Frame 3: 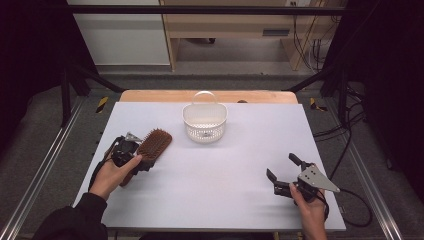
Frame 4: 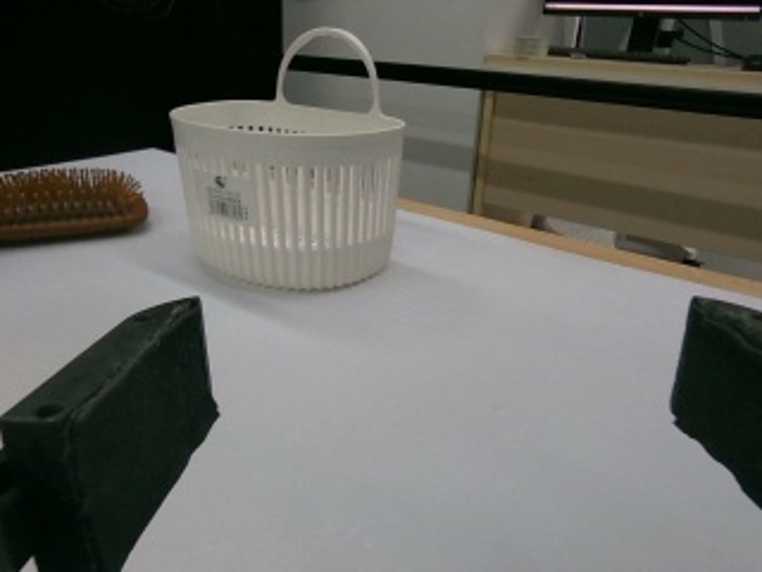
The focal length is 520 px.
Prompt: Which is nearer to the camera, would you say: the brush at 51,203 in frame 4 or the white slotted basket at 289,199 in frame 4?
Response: the white slotted basket

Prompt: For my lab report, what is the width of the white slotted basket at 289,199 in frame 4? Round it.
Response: 14 centimeters

